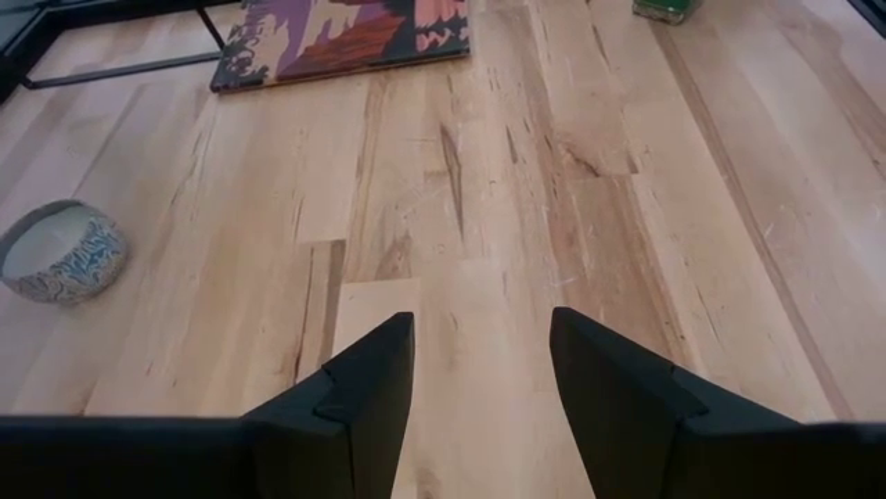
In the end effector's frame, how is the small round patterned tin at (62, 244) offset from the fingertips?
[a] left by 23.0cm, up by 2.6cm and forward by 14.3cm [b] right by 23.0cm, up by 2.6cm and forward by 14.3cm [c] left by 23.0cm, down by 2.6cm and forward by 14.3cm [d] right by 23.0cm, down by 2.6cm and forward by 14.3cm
[c] left by 23.0cm, down by 2.6cm and forward by 14.3cm

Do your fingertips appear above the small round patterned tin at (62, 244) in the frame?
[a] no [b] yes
[a] no

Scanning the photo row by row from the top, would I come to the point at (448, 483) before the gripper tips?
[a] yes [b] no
[b] no

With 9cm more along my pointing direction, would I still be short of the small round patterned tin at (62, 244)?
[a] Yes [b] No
[a] Yes

